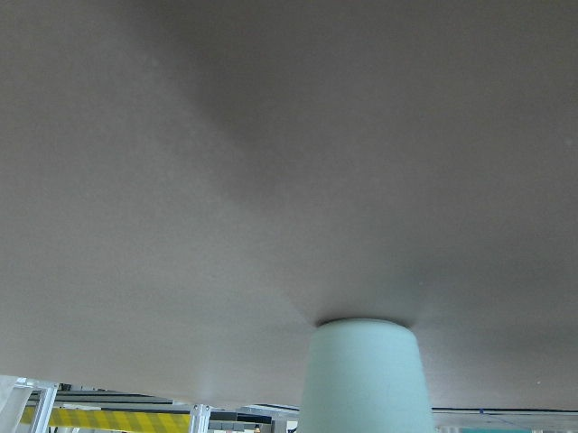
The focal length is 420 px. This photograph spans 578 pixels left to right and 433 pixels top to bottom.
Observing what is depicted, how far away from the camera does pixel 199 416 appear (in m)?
0.882

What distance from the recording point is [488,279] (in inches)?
6.39

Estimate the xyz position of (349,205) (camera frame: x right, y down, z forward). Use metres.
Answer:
(0.017, -0.004, 0.117)

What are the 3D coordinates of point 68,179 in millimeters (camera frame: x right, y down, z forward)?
(-60, -11, 113)

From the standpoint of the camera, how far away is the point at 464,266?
0.152 metres

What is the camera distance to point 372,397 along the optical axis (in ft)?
0.630

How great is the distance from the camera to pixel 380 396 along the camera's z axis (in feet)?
0.631

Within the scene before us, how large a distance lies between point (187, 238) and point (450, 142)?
0.296 ft

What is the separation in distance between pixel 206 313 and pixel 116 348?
0.569ft

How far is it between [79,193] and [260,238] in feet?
0.184

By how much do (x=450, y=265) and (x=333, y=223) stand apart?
0.175 ft

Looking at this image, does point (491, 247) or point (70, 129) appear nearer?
point (70, 129)

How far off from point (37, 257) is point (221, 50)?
0.456 feet

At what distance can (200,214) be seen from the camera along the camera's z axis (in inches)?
5.00

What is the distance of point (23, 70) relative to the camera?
79 mm

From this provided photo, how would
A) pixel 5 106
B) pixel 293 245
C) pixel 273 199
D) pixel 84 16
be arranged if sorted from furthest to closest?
pixel 293 245, pixel 273 199, pixel 5 106, pixel 84 16

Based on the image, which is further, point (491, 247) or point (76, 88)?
point (491, 247)

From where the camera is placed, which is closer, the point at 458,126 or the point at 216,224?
the point at 458,126

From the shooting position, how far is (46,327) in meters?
0.297

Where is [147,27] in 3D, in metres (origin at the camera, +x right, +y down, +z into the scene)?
(-0.023, -0.031, 0.069)

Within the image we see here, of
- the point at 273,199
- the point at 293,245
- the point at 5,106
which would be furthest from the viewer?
the point at 293,245

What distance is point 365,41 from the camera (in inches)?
2.72

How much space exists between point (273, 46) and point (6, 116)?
0.205 ft
